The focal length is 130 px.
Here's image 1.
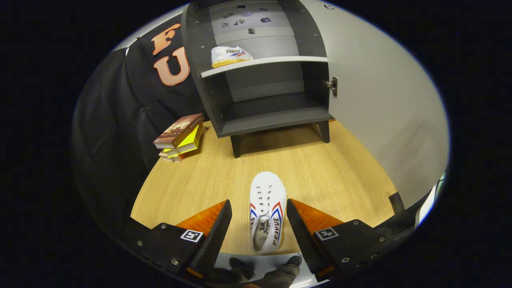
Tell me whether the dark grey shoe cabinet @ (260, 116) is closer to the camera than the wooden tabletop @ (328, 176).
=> no
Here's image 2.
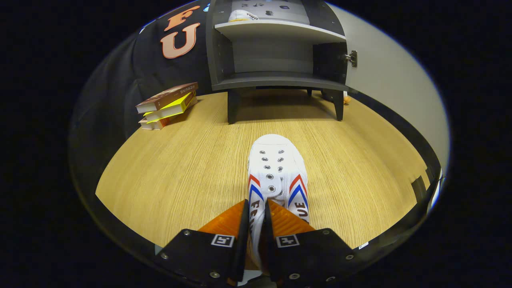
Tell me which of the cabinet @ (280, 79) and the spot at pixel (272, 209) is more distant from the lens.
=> The cabinet @ (280, 79) is farther.
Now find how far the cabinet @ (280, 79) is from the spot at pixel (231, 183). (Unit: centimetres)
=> 24.7 centimetres or so.
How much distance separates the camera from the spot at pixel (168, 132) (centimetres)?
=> 31.8 centimetres, roughly.
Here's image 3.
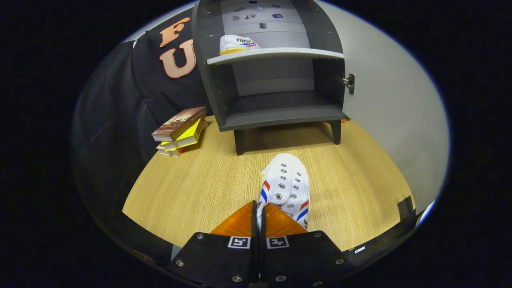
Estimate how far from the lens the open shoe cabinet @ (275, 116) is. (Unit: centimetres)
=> It's about 31.5 centimetres away.
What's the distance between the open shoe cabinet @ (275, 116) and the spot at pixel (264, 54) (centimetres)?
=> Roughly 17.9 centimetres.
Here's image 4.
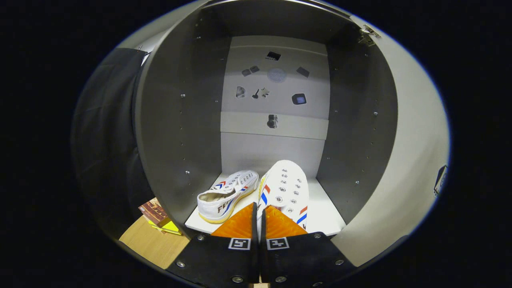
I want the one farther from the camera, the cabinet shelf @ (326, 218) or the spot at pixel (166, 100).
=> The cabinet shelf @ (326, 218) is the more distant one.
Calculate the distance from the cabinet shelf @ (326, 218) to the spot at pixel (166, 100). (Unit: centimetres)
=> 39.1 centimetres
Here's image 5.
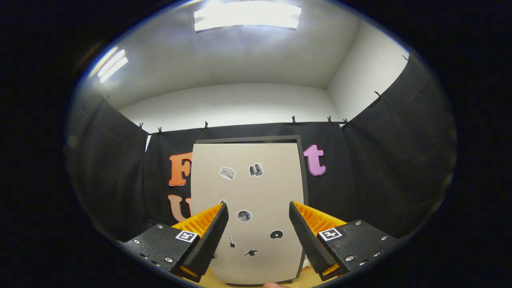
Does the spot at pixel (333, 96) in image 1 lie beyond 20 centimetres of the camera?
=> yes
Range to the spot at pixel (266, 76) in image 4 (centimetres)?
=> Somewhere near 33.8 centimetres.
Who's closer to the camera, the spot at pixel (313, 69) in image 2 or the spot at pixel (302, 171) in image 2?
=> The spot at pixel (302, 171) in image 2 is nearer.
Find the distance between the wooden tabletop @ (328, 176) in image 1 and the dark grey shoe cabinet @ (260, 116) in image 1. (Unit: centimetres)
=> 27.8 centimetres
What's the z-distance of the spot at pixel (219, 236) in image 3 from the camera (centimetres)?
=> That's 6.8 centimetres.
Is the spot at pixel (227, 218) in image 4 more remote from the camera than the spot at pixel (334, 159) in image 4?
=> no
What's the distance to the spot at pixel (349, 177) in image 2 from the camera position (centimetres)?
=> Roughly 18.5 centimetres.
